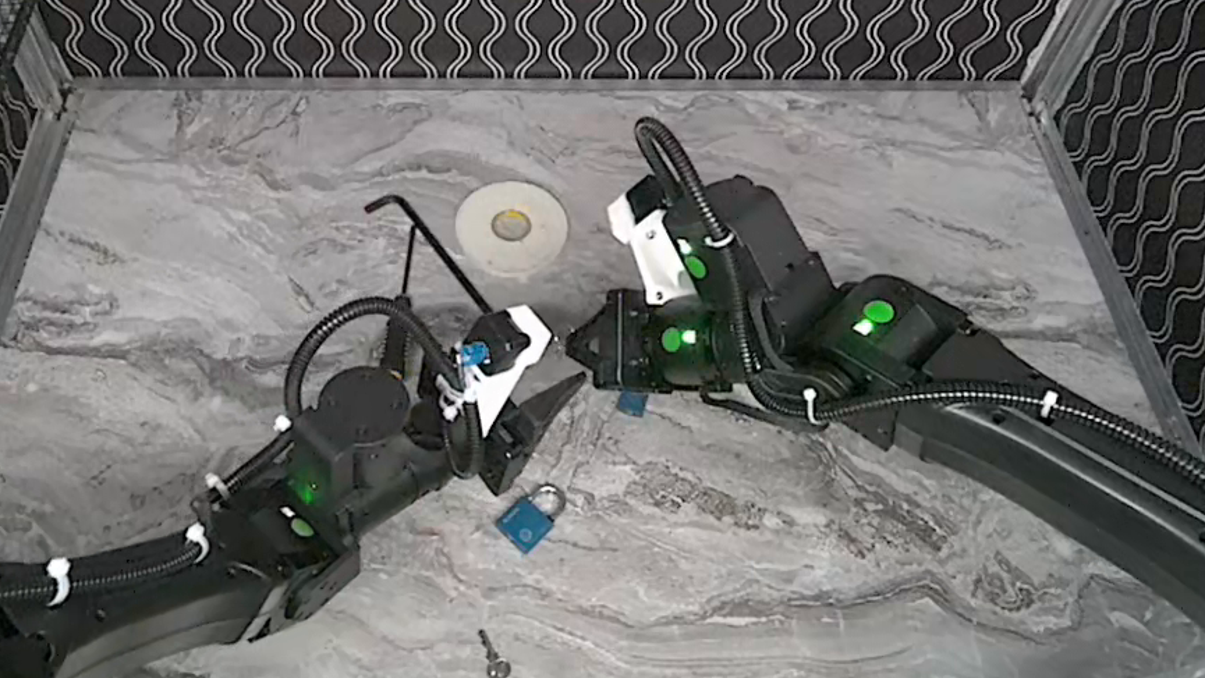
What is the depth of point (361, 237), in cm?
109.1
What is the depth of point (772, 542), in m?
0.888
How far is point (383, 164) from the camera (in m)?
1.146
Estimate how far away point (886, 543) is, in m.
0.889
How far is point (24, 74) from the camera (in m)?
1.217
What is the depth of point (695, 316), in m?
0.654
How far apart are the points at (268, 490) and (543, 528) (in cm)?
29.9
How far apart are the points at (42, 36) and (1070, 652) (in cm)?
117.6
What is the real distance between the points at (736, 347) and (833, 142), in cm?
64.0
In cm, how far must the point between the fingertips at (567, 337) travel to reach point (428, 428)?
13.4
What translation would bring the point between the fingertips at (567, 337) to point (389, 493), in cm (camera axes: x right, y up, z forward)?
-12.3, -8.9, -9.5
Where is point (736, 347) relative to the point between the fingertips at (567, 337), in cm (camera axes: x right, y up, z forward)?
8.4, 1.9, -17.9
